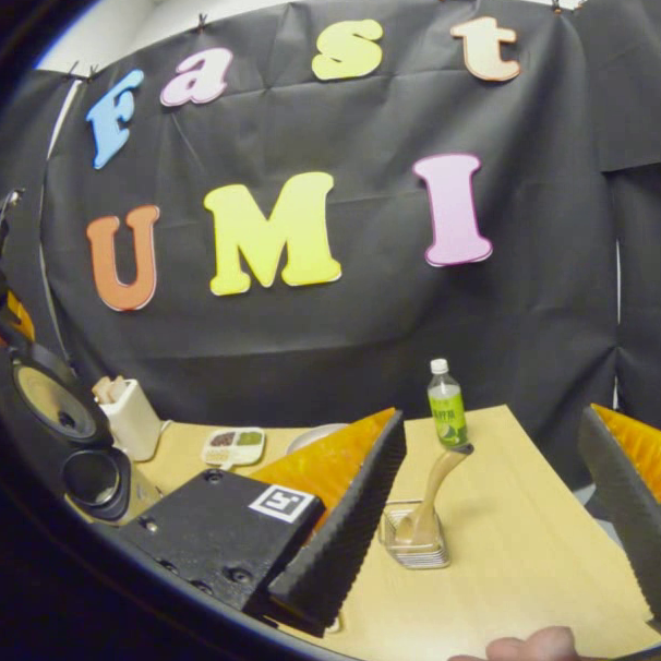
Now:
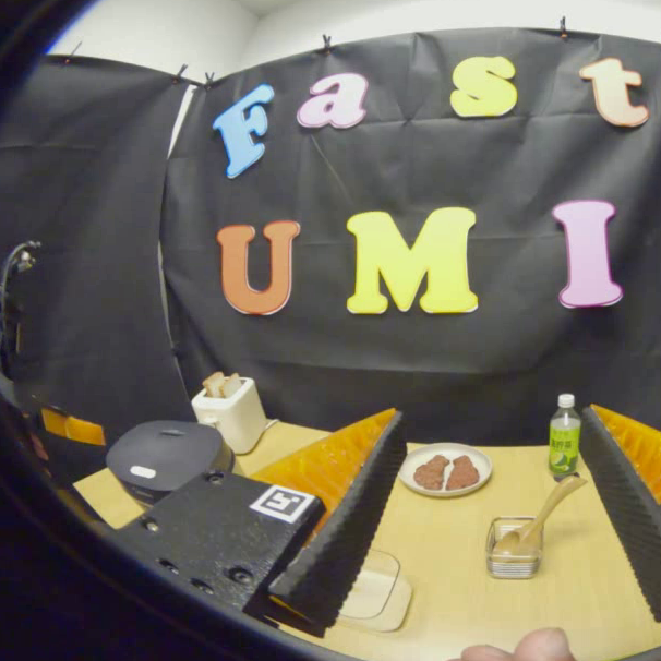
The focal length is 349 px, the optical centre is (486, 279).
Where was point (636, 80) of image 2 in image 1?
[510, 36]
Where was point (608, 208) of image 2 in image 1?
[472, 161]
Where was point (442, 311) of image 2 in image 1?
[306, 283]
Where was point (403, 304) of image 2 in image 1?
[265, 280]
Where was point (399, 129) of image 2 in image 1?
[258, 98]
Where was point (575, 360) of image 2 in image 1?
[451, 323]
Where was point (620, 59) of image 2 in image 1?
[495, 17]
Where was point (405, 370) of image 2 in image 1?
[276, 351]
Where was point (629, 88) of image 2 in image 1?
[502, 45]
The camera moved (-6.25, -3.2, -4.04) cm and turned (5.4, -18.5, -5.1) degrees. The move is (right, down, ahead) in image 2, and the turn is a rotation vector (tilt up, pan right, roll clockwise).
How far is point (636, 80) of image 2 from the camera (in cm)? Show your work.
In image 1: (510, 36)
Lens distortion: too large to triangulate
Estimated depth: about 89.0 cm
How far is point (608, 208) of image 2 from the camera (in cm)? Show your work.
In image 1: (472, 161)
Lens distortion: too large to triangulate
Estimated depth: about 86.3 cm
